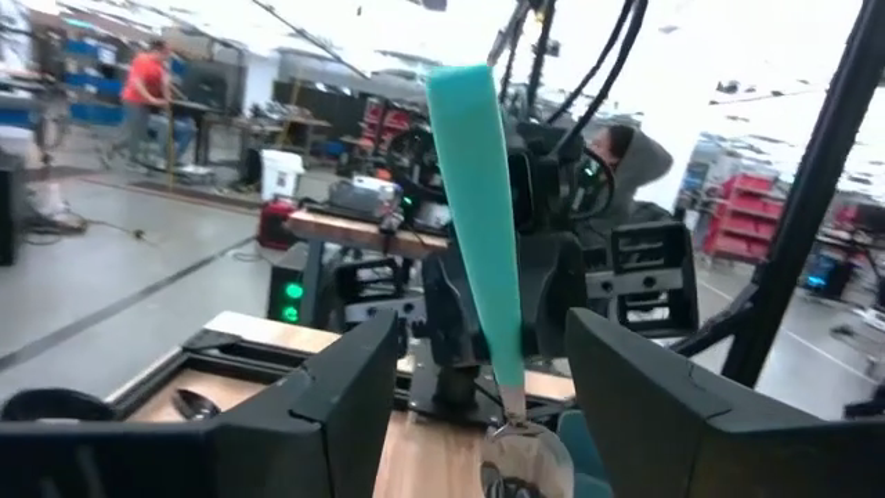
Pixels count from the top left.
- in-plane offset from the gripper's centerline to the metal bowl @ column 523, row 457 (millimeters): right: 19 and down: 72
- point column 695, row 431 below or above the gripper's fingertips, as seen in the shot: below
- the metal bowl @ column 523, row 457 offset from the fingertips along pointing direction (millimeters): 33
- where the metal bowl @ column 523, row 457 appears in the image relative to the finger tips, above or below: below
